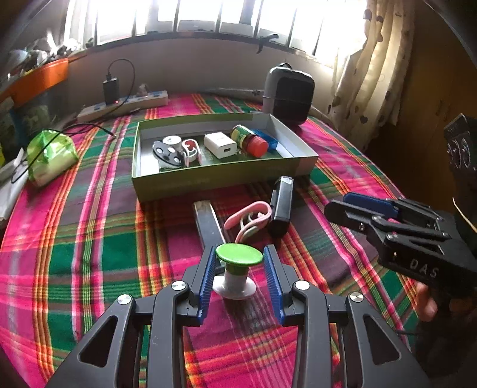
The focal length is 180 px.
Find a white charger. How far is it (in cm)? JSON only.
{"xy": [220, 145], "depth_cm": 23.8}
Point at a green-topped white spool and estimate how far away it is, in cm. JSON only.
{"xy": [238, 268], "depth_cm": 11.6}
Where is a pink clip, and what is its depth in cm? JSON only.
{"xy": [249, 219], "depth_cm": 17.3}
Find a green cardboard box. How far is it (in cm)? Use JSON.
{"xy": [220, 178], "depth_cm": 20.1}
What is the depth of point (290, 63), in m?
0.543
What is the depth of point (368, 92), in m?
0.571
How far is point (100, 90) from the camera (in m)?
0.389
